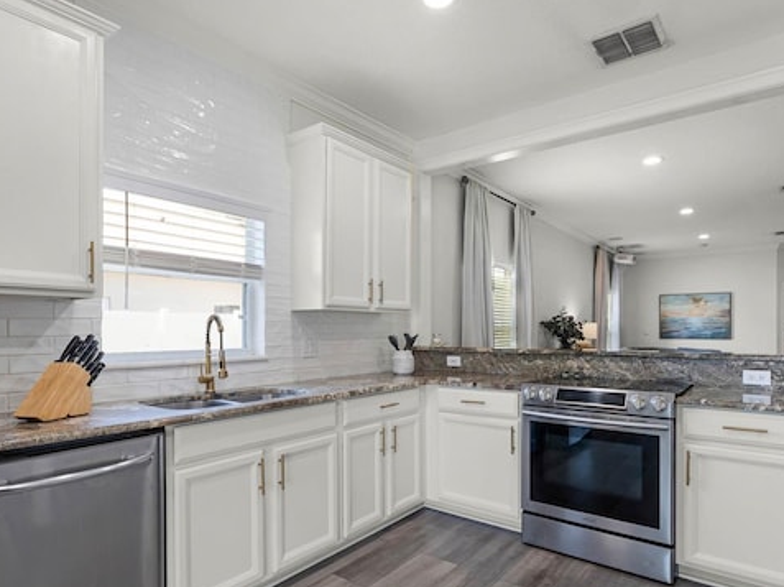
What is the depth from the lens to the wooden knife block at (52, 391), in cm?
184.5
